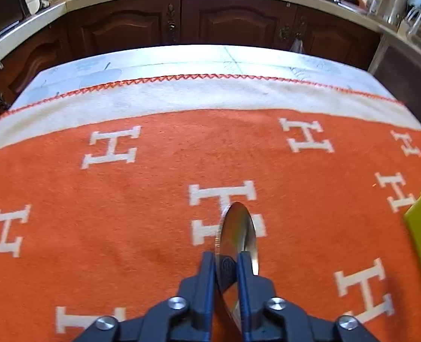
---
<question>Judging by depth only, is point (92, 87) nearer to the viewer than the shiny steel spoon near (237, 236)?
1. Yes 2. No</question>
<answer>2. No</answer>
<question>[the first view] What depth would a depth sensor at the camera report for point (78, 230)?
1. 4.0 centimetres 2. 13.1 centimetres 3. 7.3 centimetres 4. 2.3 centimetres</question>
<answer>2. 13.1 centimetres</answer>
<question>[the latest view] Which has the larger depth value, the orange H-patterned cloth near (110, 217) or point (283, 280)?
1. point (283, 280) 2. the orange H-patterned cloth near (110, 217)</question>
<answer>2. the orange H-patterned cloth near (110, 217)</answer>
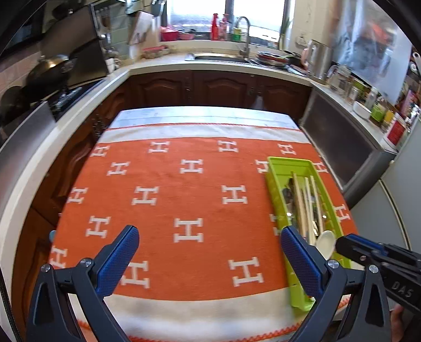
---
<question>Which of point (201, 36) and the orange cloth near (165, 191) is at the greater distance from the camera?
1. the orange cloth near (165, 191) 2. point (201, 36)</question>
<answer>2. point (201, 36)</answer>
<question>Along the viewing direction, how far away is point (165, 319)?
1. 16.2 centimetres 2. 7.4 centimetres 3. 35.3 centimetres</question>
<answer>1. 16.2 centimetres</answer>
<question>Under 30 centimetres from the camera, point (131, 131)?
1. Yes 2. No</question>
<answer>2. No</answer>
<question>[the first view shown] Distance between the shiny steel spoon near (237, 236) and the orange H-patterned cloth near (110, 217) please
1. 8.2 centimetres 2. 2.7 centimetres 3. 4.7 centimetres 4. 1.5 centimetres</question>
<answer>1. 8.2 centimetres</answer>
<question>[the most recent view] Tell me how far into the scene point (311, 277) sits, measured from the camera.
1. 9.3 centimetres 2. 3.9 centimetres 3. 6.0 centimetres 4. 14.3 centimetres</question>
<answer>3. 6.0 centimetres</answer>
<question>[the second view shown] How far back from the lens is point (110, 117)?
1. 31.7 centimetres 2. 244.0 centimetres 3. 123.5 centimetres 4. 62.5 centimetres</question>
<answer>4. 62.5 centimetres</answer>
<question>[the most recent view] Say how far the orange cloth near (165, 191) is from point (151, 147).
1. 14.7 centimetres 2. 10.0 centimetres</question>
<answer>1. 14.7 centimetres</answer>
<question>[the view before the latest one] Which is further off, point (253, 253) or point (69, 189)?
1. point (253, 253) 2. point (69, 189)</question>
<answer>2. point (69, 189)</answer>
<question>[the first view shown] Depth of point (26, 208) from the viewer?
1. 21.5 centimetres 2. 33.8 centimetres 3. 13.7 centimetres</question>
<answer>3. 13.7 centimetres</answer>
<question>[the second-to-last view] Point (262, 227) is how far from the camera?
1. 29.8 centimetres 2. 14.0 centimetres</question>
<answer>2. 14.0 centimetres</answer>
